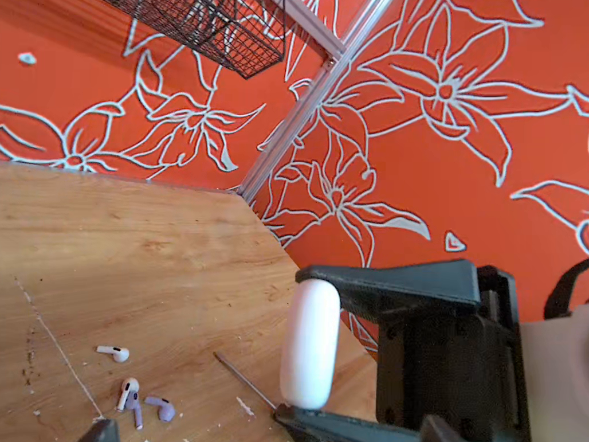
Tell me: right or left, which direction moves the gripper away from the lone white earbud at (116, 353)?
A. right B. left
A.
Is the lavender earbud at (164, 409) to the left or right of the gripper in the image?
A. left B. right
A.
